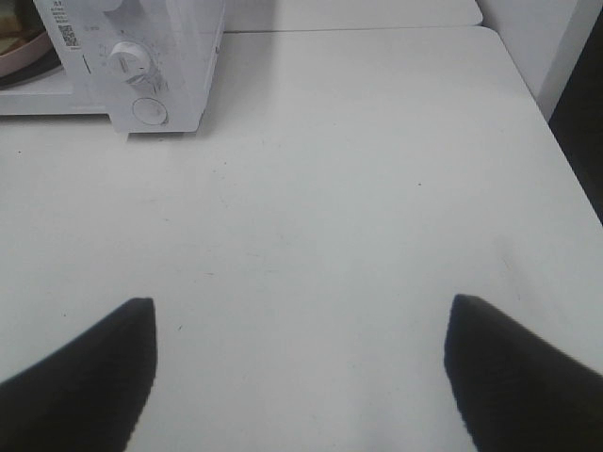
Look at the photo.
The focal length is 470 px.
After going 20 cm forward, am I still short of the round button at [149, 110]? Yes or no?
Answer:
Yes
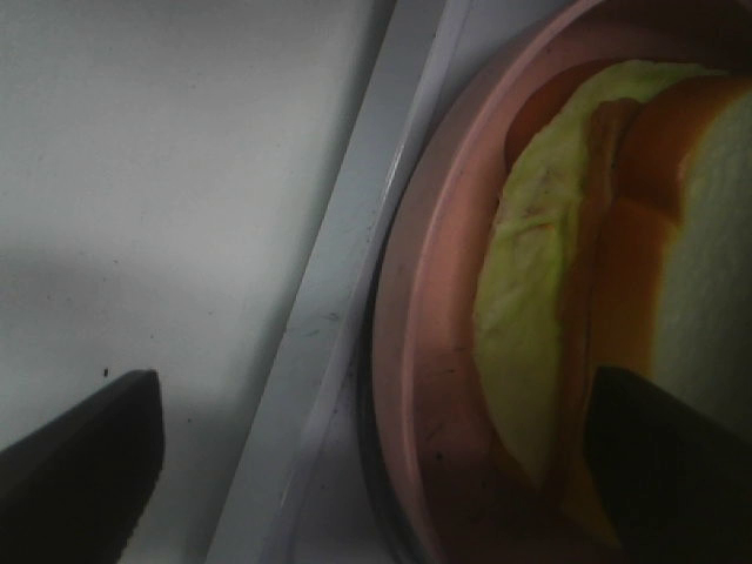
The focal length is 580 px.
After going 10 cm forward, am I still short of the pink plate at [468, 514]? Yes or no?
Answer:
No
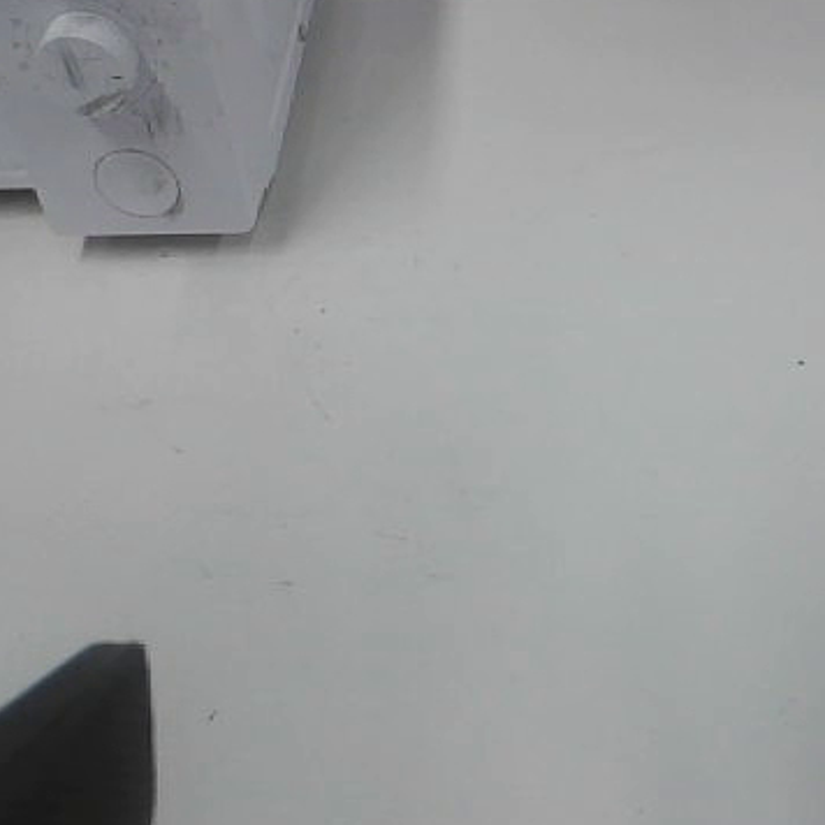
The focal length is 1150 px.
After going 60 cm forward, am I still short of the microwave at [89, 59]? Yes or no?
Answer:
No
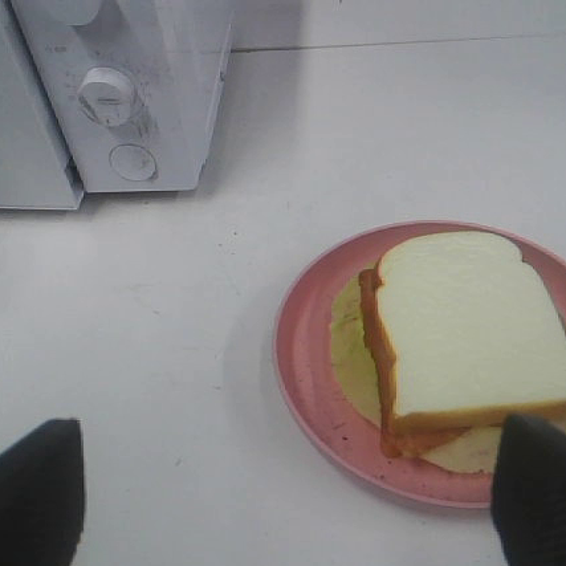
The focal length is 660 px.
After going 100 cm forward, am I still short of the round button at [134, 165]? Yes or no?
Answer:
No
